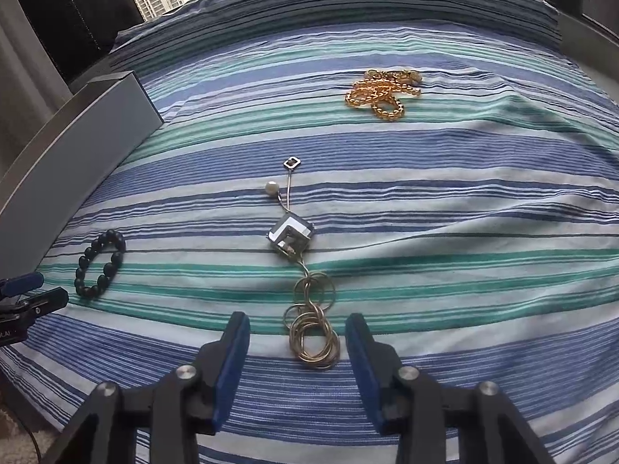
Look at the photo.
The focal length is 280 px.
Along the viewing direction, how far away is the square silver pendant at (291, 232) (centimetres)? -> 19.4 centimetres, roughly.
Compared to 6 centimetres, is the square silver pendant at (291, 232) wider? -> No
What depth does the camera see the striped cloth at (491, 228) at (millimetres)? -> 162 millimetres or so.
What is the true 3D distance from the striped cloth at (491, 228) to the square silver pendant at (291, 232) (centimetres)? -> ~14.4 centimetres
